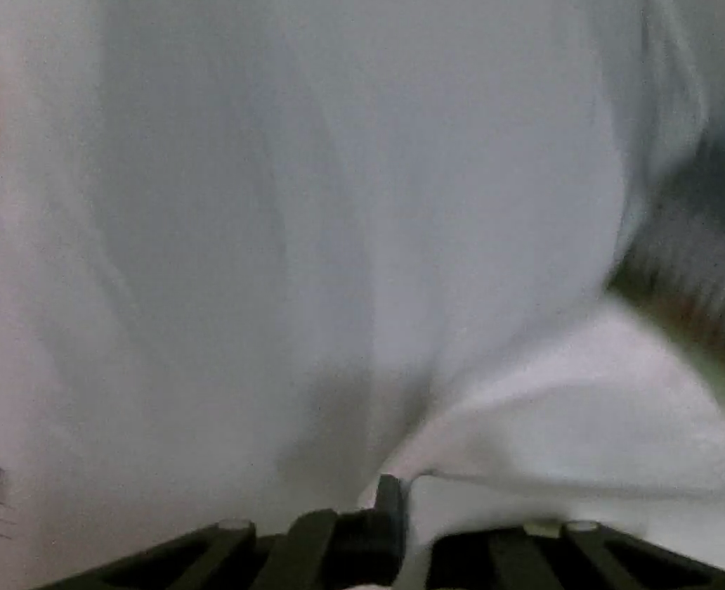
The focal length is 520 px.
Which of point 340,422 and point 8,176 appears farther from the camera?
point 340,422

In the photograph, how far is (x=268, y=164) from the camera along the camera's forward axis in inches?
12.15

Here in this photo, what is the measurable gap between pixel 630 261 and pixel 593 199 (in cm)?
6.1

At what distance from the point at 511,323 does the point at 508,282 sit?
36 millimetres

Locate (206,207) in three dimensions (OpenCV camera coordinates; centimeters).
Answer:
(-9.4, -5.4, 30.3)

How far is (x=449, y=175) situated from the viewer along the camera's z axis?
34.5 cm

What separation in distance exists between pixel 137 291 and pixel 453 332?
0.228 m

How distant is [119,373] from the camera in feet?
1.031

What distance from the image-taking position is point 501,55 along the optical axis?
33.1 cm

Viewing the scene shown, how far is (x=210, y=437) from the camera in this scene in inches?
13.95

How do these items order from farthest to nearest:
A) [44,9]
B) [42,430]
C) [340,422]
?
[340,422] > [42,430] > [44,9]

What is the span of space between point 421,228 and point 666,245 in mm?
172

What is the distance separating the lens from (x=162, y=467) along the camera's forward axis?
346 mm

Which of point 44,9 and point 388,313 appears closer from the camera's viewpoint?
point 44,9

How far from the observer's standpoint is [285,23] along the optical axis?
0.933ft

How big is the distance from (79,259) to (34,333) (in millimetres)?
58

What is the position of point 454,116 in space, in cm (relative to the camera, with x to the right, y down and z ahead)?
(5.9, -12.1, 33.4)

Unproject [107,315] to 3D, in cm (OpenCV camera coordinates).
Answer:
(-15.9, 0.9, 29.8)

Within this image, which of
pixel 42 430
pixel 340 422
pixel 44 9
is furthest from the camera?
pixel 340 422

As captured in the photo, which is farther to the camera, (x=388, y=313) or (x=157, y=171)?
(x=388, y=313)

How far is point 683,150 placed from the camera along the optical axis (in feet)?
1.094

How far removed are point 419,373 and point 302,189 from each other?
16.7 cm

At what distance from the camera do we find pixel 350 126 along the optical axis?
0.317 m
